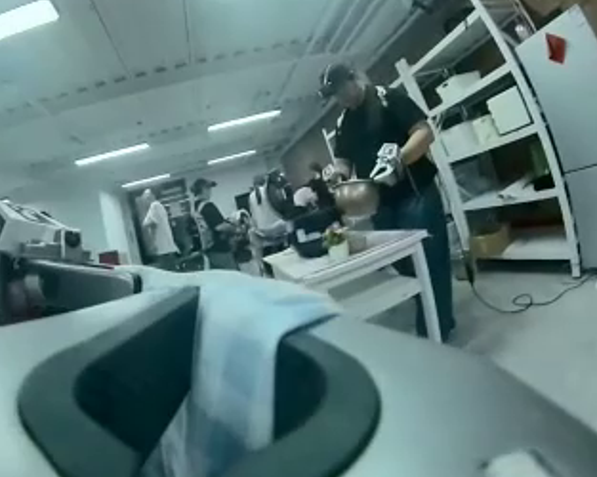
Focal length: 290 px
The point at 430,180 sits 161 centimetres from the camera.
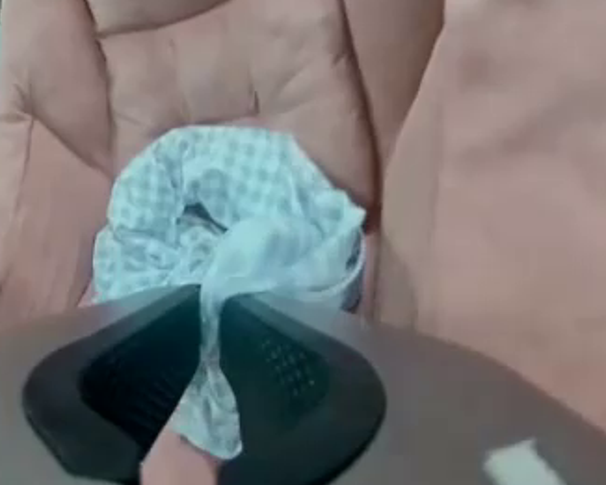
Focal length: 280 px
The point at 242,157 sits 27 centimetres from the camera.
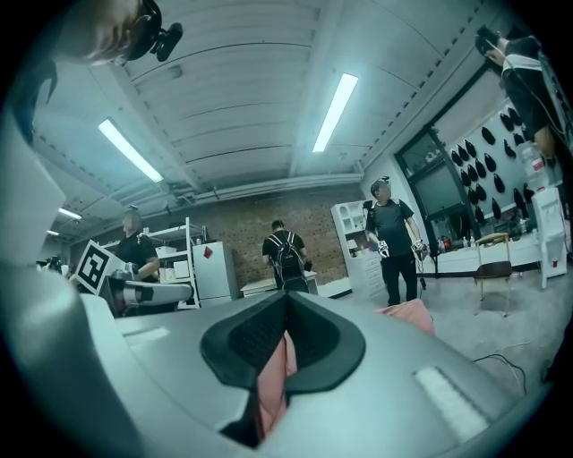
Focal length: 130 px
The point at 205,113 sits 121 centimetres from the camera.
